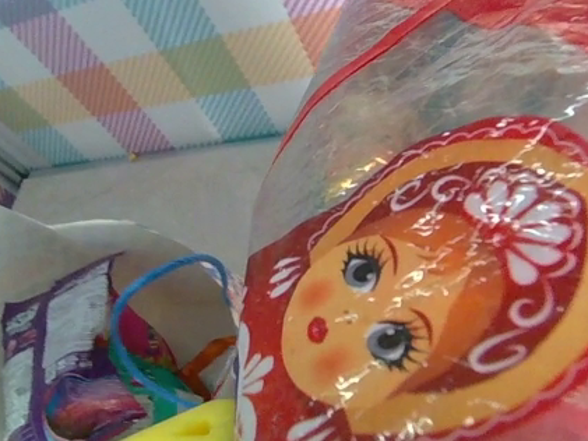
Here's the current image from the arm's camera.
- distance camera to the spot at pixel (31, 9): 62.7 centimeters
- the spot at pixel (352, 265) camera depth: 7.0 centimeters
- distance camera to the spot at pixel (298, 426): 6.0 centimeters
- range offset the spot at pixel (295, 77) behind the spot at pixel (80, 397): 30.6 centimeters
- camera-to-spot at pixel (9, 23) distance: 65.2 centimeters
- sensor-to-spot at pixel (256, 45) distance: 63.3 centimeters
